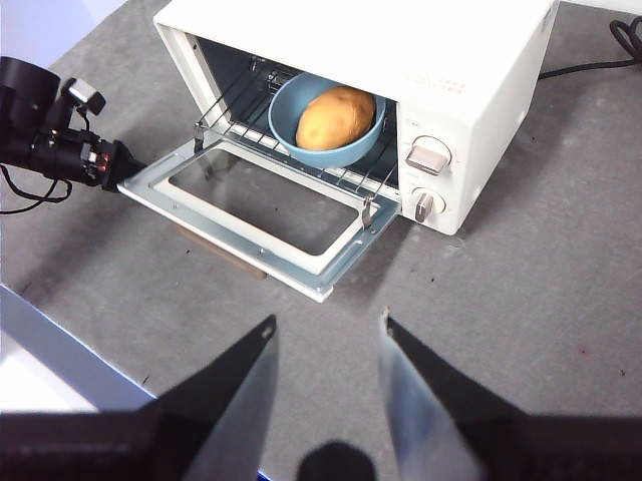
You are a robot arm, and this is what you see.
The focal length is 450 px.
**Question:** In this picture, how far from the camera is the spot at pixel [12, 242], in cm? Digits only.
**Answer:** 61.7

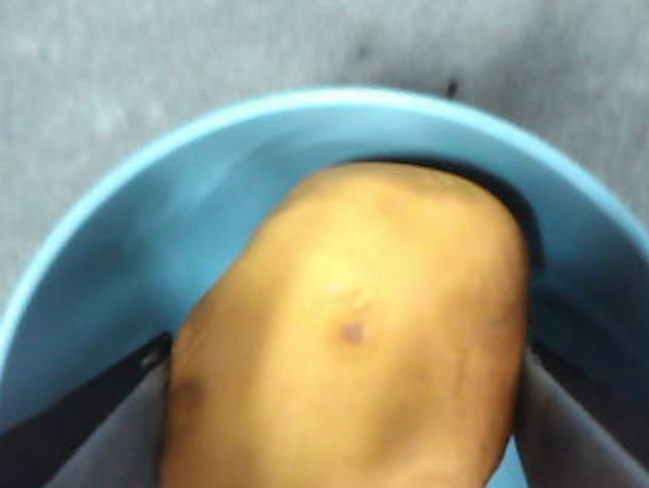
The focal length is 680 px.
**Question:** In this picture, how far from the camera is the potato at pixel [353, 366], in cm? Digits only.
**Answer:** 10.0

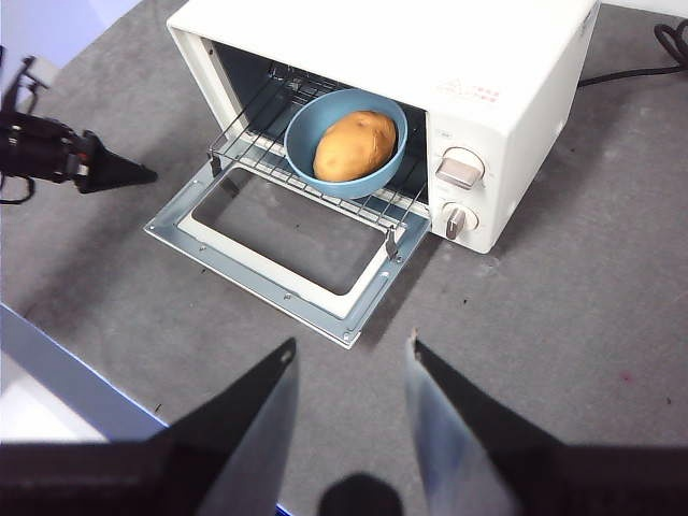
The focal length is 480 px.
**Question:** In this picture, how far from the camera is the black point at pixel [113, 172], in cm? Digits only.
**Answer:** 56.3

